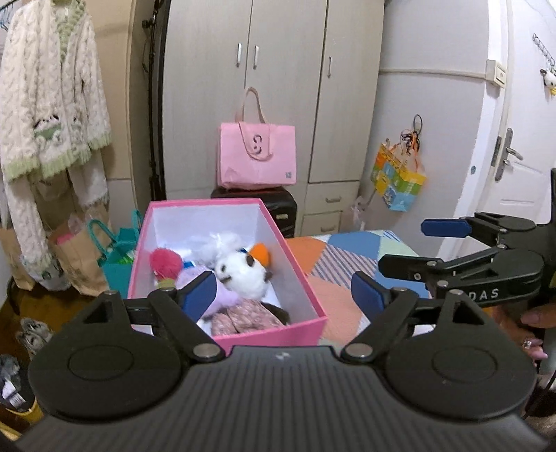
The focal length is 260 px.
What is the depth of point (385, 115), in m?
1.21
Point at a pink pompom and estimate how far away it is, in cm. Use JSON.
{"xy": [166, 264], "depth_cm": 37.9}
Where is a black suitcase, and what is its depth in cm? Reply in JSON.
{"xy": [278, 200], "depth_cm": 107.5}
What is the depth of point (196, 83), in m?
0.91
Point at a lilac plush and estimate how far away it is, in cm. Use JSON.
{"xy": [226, 298], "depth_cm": 32.1}
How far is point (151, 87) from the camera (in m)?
1.03
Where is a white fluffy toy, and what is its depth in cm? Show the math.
Position in the image: (242, 273)
Endpoints: (218, 259), (267, 289)
Size in pixels = sqrt((267 - 218)^2 + (289 - 259)^2) = 57 px
Real size: about 8.4 cm
Depth = focal length * real size / size in pixels = 260 * 8.4 / 57 = 38.3 cm
